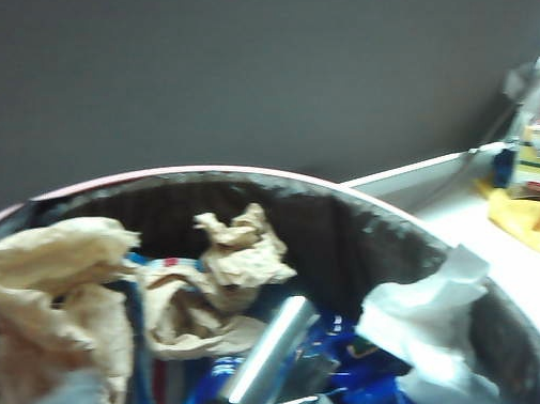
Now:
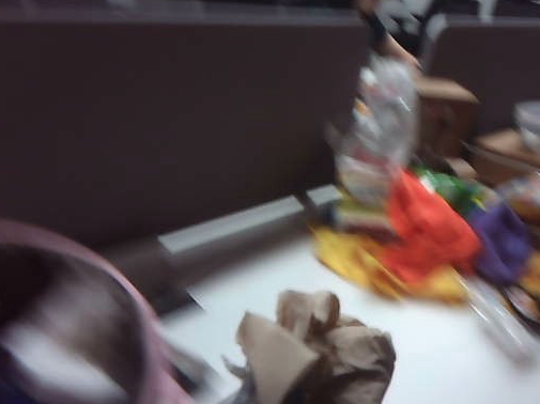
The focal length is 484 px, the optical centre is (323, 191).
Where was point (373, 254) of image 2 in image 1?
out of view
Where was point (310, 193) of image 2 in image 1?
[476, 150]
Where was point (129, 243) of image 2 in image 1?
hidden
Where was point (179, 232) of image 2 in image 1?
[349, 180]
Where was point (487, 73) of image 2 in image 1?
out of view
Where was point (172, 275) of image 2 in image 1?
hidden
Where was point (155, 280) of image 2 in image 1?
hidden
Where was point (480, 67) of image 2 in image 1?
out of view
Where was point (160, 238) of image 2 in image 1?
hidden
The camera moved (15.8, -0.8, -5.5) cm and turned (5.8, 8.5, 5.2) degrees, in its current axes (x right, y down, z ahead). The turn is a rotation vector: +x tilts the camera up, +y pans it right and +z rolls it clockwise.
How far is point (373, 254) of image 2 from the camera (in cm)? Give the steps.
In image 1: out of view, so can't triangulate
Estimated depth ~ 78.4 cm
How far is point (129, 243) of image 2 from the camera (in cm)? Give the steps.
In image 1: hidden, so can't triangulate
Estimated depth ~ 68.2 cm
